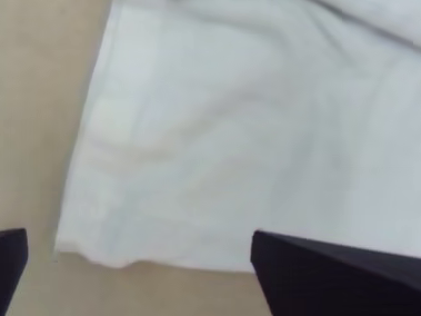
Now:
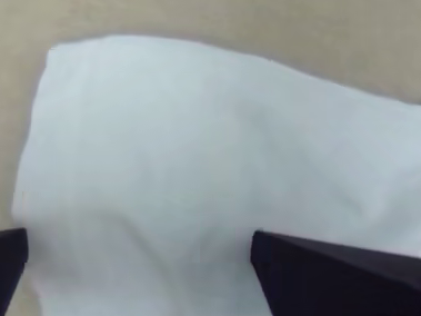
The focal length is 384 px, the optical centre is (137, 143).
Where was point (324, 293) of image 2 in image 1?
on the gripper
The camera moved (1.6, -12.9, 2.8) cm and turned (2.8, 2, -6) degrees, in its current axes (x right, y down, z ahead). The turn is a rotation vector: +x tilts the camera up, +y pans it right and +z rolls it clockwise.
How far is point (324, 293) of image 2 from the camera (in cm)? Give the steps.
Same point in image 1: it moves with the camera, so can't triangulate
Depth ≈ 7.1 cm
